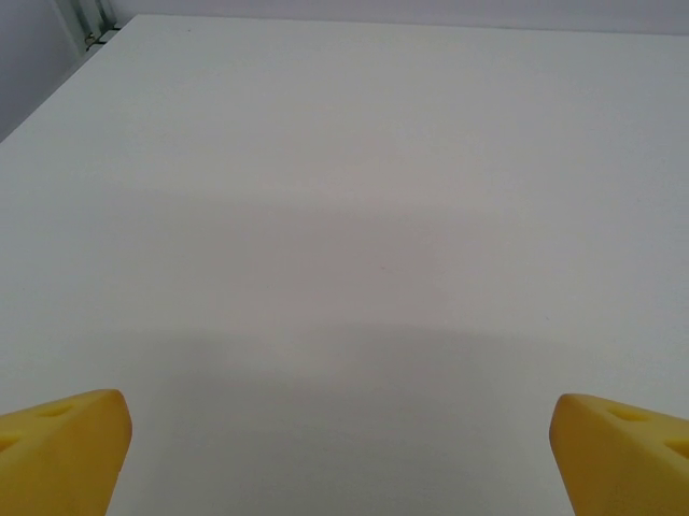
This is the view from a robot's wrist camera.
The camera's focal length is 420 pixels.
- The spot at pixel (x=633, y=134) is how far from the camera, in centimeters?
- Approx. 26.4 cm
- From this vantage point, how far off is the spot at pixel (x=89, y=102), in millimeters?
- Approx. 290 mm
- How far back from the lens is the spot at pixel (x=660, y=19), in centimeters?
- Approx. 35.7 cm
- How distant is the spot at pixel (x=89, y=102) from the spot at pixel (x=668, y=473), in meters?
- Approx. 0.348 m
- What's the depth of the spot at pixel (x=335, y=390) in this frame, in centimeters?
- Approx. 16.4 cm
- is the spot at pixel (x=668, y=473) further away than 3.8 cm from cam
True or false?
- True
